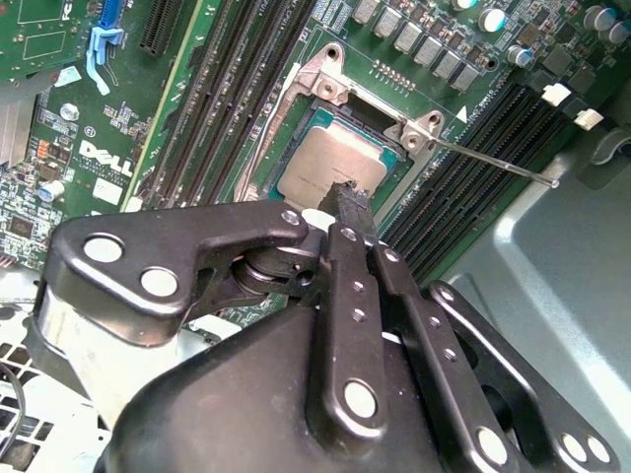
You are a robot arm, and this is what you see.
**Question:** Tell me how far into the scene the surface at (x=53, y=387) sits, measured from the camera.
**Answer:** 246 millimeters.

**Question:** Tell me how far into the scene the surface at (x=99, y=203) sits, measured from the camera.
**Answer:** 206 millimeters.

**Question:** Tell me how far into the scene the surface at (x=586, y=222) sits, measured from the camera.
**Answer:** 168 millimeters.

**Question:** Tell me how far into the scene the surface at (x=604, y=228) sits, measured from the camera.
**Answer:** 159 millimeters.

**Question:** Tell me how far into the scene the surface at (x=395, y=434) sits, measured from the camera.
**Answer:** 68 millimeters.

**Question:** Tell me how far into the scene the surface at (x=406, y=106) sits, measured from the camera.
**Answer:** 179 millimeters.

